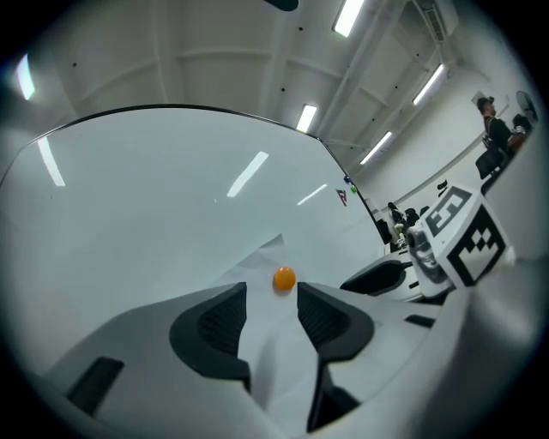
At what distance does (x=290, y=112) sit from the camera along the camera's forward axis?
86.20 inches

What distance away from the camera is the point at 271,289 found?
14.9cm

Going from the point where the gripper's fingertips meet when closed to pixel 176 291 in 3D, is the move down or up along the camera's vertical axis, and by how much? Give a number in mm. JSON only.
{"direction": "down", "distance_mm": 21}

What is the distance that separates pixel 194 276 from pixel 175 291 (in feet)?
0.084

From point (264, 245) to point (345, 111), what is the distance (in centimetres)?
372.3

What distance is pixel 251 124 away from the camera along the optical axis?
0.324m

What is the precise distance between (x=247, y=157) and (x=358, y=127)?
421.5 cm

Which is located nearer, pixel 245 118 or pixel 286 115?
pixel 245 118

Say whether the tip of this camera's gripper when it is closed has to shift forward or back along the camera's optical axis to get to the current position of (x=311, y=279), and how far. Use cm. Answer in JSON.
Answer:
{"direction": "forward", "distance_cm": 7.0}

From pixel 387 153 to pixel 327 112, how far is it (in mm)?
3055

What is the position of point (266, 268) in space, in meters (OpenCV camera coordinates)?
(-0.011, 0.064, 0.159)

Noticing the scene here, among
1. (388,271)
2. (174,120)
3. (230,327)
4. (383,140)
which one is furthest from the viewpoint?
(383,140)

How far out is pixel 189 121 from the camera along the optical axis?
8.72 inches

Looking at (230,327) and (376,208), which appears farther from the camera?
(376,208)

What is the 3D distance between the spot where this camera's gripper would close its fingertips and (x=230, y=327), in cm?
5.9

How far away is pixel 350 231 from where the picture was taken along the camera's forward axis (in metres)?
0.293

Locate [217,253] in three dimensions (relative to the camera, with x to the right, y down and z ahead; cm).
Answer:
(-6.7, 4.0, 14.1)

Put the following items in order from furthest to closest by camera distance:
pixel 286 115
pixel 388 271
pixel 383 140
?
pixel 383 140 → pixel 286 115 → pixel 388 271

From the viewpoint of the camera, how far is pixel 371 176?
3.961 meters

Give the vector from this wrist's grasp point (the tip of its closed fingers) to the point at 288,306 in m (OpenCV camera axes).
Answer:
(0.009, 0.059, 0.037)

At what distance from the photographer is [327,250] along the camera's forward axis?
8.81 inches

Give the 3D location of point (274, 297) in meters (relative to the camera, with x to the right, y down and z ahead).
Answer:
(0.000, 0.097, 0.145)

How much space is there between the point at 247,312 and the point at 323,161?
1.553ft

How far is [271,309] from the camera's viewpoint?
137mm

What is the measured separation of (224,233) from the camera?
0.156m

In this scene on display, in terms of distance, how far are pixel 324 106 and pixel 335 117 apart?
1.480 ft

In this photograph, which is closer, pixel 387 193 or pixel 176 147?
pixel 176 147
